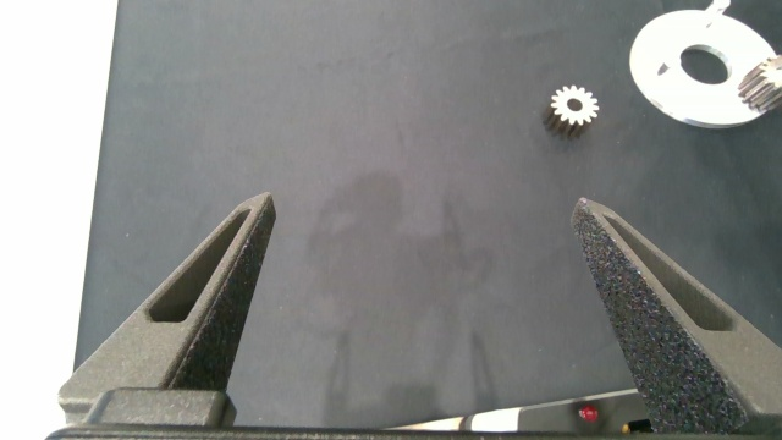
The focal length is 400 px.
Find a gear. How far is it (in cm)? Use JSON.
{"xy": [571, 111], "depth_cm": 35.9}
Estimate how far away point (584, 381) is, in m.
0.30
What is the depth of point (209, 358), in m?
0.08
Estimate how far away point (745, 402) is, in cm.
6.5
